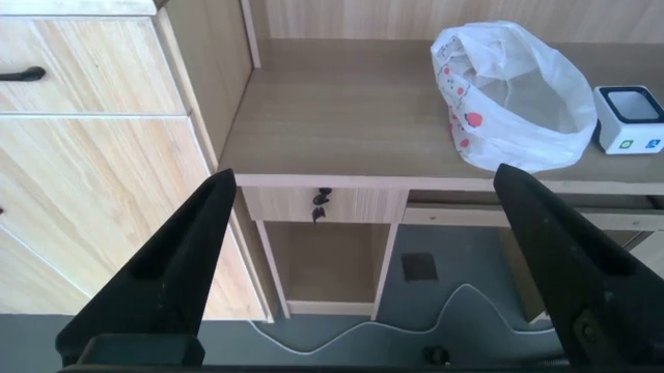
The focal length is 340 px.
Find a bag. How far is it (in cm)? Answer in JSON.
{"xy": [514, 98], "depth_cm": 67.0}
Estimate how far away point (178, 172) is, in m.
0.54
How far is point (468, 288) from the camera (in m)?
1.12
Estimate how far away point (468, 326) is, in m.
1.05
